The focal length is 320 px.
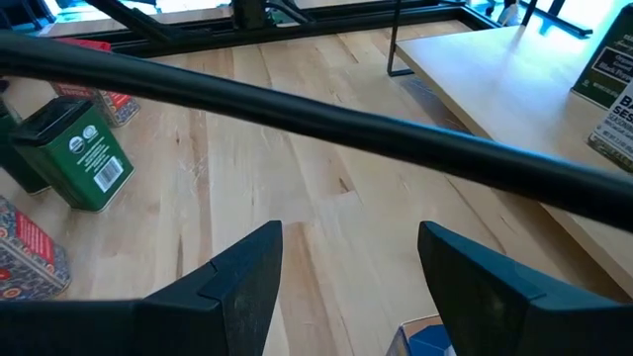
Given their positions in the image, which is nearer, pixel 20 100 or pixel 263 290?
pixel 263 290

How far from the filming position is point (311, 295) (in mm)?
228

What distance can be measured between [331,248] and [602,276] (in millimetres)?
201

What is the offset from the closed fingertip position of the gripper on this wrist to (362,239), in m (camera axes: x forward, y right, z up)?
(0.150, 0.022, -0.030)

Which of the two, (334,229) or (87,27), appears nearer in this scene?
(334,229)

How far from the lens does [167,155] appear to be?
1.092ft

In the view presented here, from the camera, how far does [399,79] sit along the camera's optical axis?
43.5cm

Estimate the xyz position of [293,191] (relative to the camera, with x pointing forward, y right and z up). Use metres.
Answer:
(0.297, -0.027, -0.011)

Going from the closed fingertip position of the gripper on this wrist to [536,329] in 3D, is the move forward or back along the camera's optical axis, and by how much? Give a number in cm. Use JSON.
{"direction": "back", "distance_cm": 5.4}

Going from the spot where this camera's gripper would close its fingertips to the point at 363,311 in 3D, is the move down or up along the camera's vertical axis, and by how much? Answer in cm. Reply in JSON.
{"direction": "down", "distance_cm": 7.2}

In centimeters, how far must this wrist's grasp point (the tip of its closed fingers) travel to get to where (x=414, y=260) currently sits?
15.6

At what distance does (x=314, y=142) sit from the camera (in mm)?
344

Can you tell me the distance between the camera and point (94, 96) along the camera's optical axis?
338mm

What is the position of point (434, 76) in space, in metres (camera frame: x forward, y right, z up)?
(0.349, 0.123, 0.113)

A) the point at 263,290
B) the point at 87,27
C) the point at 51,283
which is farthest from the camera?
the point at 87,27

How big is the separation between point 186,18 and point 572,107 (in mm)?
575

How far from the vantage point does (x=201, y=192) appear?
0.976 ft

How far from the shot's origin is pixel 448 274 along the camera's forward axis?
85 mm

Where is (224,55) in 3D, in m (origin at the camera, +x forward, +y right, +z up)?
(0.488, -0.151, 0.190)

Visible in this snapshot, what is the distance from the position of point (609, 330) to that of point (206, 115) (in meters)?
0.396

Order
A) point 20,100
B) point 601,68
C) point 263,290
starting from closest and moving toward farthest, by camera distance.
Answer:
point 263,290 < point 601,68 < point 20,100

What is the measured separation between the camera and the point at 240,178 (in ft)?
1.014

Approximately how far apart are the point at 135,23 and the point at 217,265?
52.8 centimetres

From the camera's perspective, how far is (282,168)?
1.040 ft

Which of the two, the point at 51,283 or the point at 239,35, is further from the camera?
the point at 239,35

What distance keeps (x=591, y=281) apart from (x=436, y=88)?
0.218 m

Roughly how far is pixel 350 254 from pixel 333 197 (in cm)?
6.0
